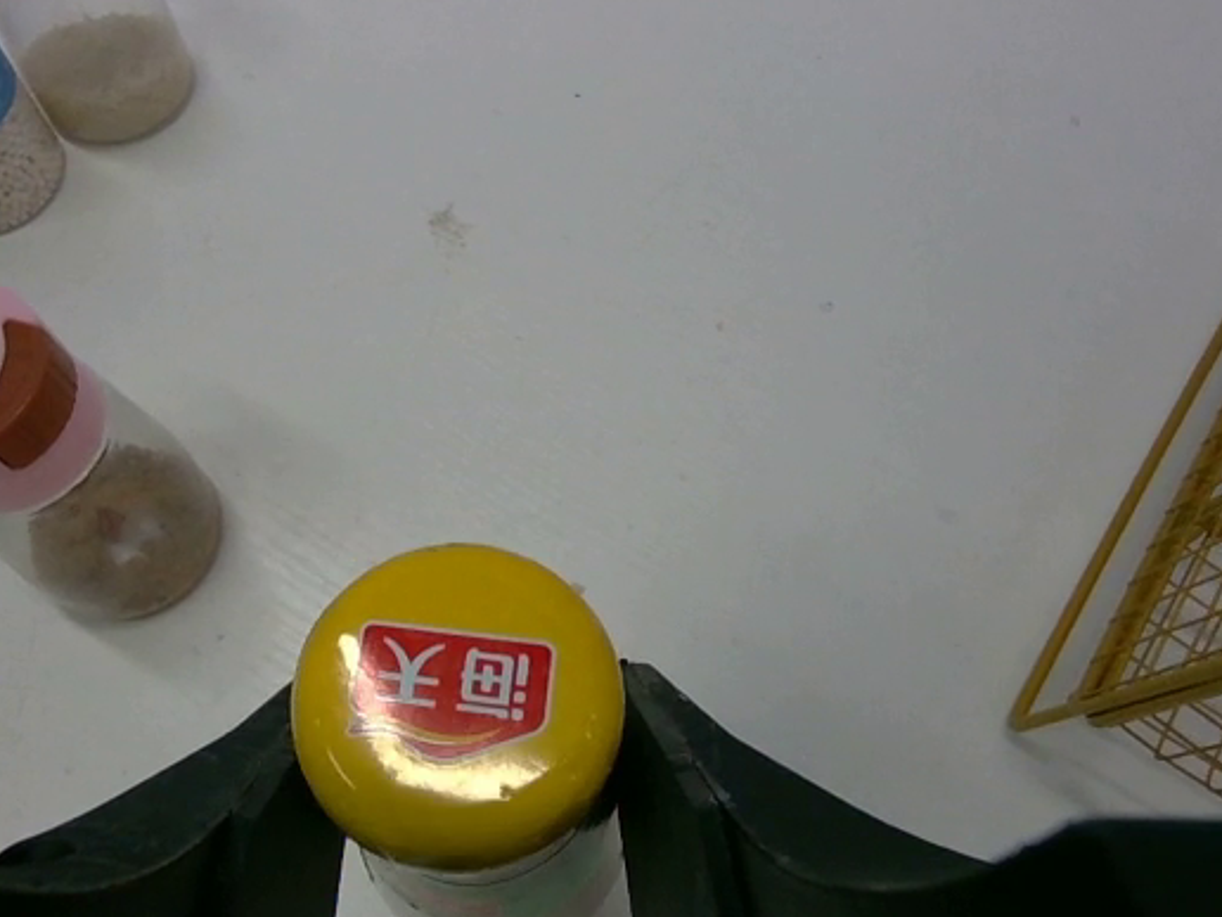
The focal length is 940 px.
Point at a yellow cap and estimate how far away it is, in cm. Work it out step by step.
Location: (455, 695)
Edge pixels: (292, 707), (621, 707)
Size in pixels = 621 - 292 = 329 px
Actual size ≈ 3.6 cm
Distance from the camera = focal length × actual size / size in pixels = 940 × 3.6 / 329 = 10.3 cm
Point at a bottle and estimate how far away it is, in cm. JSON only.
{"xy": [81, 491], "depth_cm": 23.3}
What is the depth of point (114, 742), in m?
0.284
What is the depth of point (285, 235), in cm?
34.6
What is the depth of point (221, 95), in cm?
37.0
